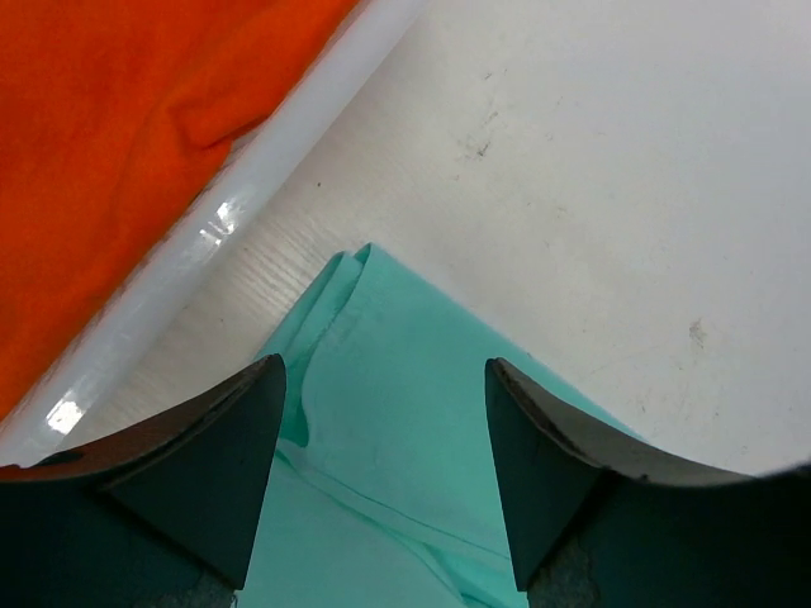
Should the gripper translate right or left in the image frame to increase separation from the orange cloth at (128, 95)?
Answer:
right
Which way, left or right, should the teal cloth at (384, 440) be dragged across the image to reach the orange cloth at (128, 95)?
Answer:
left
